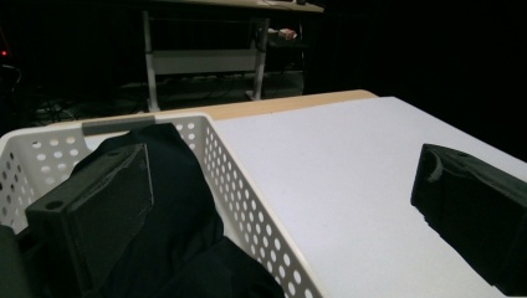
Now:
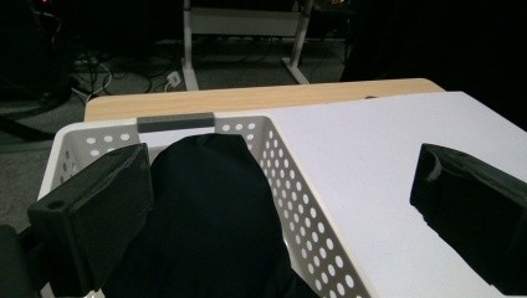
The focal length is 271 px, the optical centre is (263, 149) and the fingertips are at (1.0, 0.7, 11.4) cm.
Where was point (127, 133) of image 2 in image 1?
[72, 136]
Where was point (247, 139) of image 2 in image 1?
[189, 139]
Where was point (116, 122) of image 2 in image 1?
[61, 126]
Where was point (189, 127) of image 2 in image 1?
[132, 129]
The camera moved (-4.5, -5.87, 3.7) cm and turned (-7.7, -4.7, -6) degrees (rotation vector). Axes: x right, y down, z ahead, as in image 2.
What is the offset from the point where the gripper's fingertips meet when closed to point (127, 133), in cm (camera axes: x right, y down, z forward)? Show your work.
Match in image 1: (72, 136)
Lens distortion: small
Corrected for the turn = (72, 136) rotated by (7.7, 4.7, 6) degrees = (104, 82)
Shift in y = 82 - 133 = -51 px
Pixels from centre = 82 - 149 = -67 px
Depth = (focal length * move down - pixels from centre * move ahead) / shift = (271 * (-5.87) - (-67) * 3.7) / (-51) = (-1590.77 - (-247.9)) / (-51) = -1342.87 / (-51) = 26.3 cm
Right of the camera = (x - centre x) * depth / focal length = (127 - 263) * 26.3 / 271 = -13.2 cm
Down from the camera = (y - centre y) * depth / focal length = (133 - 149) * 26.3 / 271 = -1.6 cm
From the fingertips = (right, down, depth) - fingertips = (-13.2, -1.6, 26.3) - (1.0, 0.7, 11.4) = (-14.2, -2.3, 14.9) cm
Would the fingertips close on that exact spot? no
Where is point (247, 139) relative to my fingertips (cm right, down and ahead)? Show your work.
Match in image 1: (189, 139)
Lens distortion: small
Corrected for the turn = (189, 139) rotated by (7.7, 4.7, 6) degrees = (215, 96)
Shift in y = 96 - 139 = -43 px
Pixels from centre = 96 - 149 = -53 px
Depth = (focal length * move down - pixels from centre * move ahead) / shift = (271 * (-5.87) - (-53) * 3.7) / (-43) = (-1590.77 - (-196.1)) / (-43) = -1394.67 / (-43) = 32.4 cm
Right of the camera = (x - centre x) * depth / focal length = (247 - 263) * 32.4 / 271 = -1.9 cm
Down from the camera = (y - centre y) * depth / focal length = (139 - 149) * 32.4 / 271 = -1.2 cm
From the fingertips = (right, down, depth) - fingertips = (-1.9, -1.2, 32.4) - (1.0, 0.7, 11.4) = (-2.9, -1.9, 21.0) cm
Would the fingertips close on that exact spot? no
